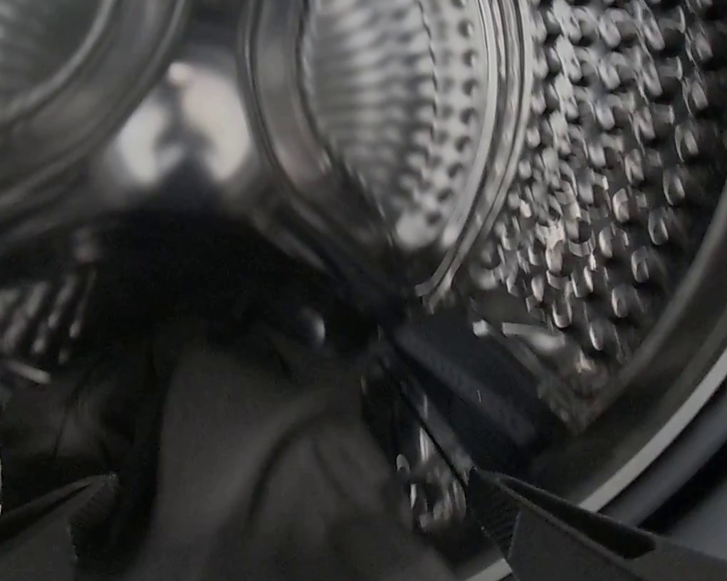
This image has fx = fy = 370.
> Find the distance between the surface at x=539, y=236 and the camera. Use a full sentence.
Looking through the camera, the surface at x=539, y=236 is about 26.5 centimetres away.
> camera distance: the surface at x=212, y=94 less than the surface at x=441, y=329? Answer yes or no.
Yes
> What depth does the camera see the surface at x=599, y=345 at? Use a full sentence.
From the viewpoint of this photo, the surface at x=599, y=345 is 21.9 centimetres away.
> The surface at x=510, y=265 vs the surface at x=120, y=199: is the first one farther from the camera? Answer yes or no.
Yes
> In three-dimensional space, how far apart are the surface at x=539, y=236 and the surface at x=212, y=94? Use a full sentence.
As the crow flies, the surface at x=539, y=236 to the surface at x=212, y=94 is 23.5 centimetres.
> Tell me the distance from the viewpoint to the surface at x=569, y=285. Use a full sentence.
Seen from the camera, the surface at x=569, y=285 lies at a depth of 24.3 centimetres.
